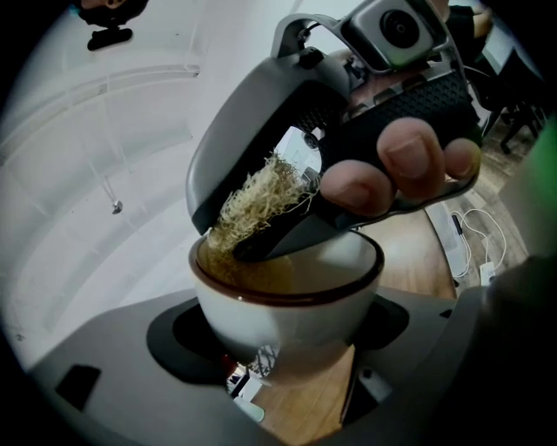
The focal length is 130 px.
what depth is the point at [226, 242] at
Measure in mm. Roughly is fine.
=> roughly 75 millimeters
